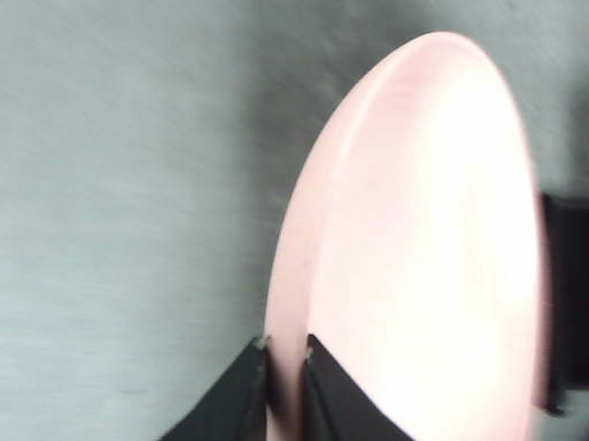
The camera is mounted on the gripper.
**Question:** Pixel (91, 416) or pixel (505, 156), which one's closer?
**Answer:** pixel (505, 156)

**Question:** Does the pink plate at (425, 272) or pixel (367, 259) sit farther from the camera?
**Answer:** pink plate at (425, 272)

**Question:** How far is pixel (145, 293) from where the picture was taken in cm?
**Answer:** 31.8

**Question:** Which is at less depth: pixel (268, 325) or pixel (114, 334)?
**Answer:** pixel (268, 325)

